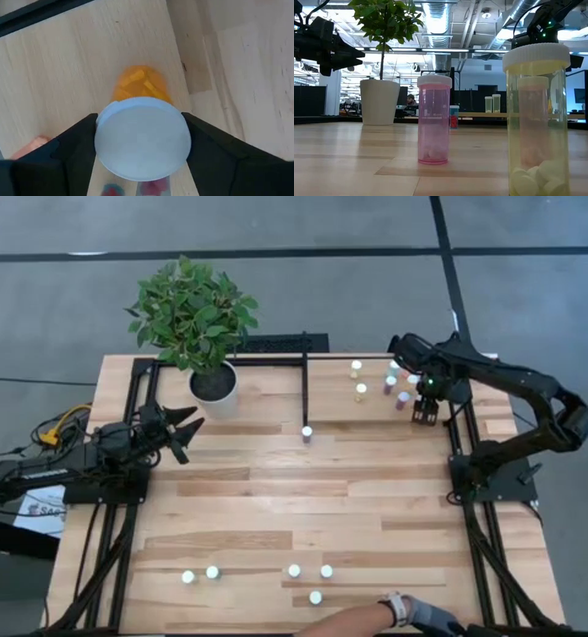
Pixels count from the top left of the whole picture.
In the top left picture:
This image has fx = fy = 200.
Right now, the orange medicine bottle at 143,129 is 25 mm from the gripper tips.
